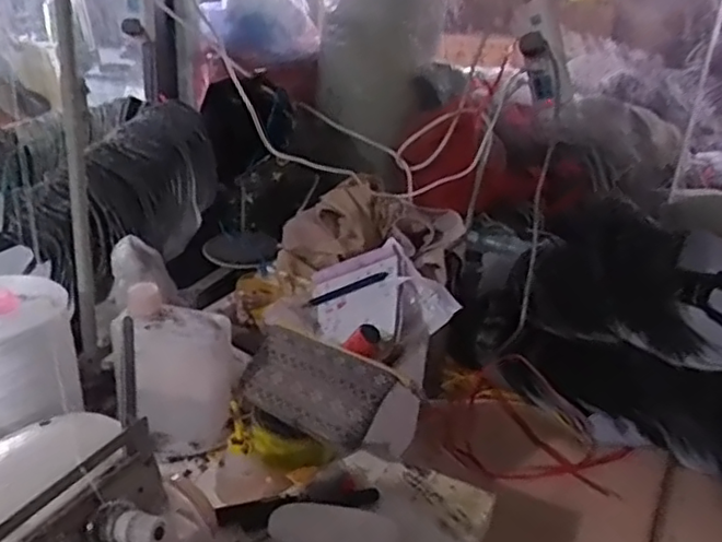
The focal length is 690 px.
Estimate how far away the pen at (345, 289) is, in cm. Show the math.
Edges: (303, 306), (388, 273)
Physical size across the line of sight: about 11.9 cm
Size in the image = sqrt((388 - 303)^2 + (306 - 273)^2) = 91 px
Depth = focal length * physical size / size in the image = 690 * 11.9 / 91 = 90.2 cm
